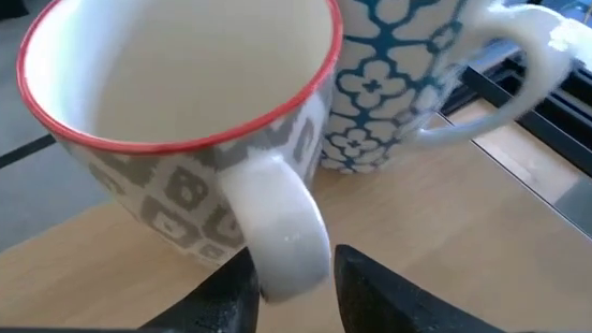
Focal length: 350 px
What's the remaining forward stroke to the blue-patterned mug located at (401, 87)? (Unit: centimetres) 3.9 cm
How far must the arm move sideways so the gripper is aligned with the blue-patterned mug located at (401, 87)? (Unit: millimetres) 41 mm to the right
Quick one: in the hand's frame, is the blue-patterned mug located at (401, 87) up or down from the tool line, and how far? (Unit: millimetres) 50 mm up
